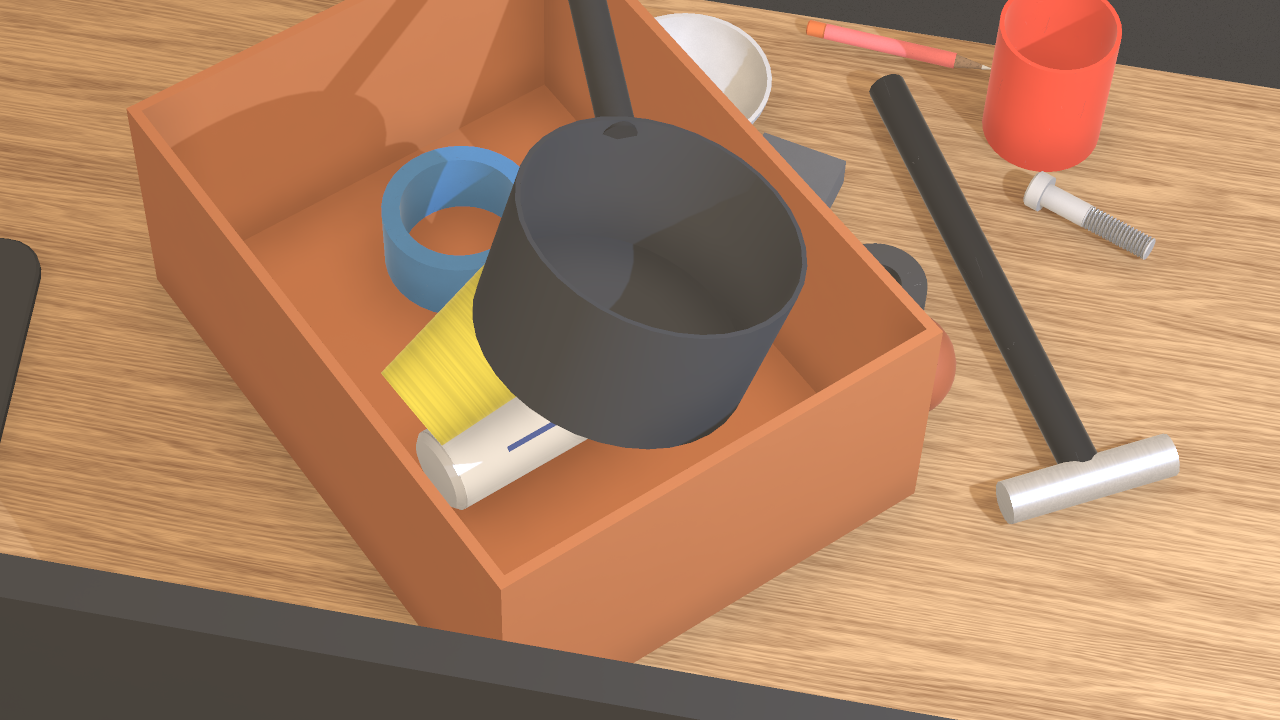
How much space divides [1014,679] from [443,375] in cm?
37.9

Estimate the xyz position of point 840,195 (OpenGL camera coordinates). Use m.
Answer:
(0.131, 0.108, -2.005)

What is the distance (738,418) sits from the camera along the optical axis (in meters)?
1.90

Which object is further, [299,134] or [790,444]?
[299,134]

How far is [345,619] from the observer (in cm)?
124.1

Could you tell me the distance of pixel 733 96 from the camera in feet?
6.71

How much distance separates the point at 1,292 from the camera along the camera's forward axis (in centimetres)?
193.4

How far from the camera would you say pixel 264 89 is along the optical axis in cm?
187.1

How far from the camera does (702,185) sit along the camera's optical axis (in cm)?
177.2

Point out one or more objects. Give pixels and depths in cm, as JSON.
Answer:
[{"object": "pen", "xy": [890, 46], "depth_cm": 206.8}]

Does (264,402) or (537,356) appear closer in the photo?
(537,356)

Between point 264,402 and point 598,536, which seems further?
point 264,402

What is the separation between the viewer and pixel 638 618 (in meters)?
1.76

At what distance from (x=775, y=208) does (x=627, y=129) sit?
9.6 cm

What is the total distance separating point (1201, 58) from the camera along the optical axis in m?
2.56

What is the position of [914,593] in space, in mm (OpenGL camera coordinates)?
(164, -140, -1834)

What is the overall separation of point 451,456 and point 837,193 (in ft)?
1.14

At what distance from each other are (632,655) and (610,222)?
25.4 centimetres
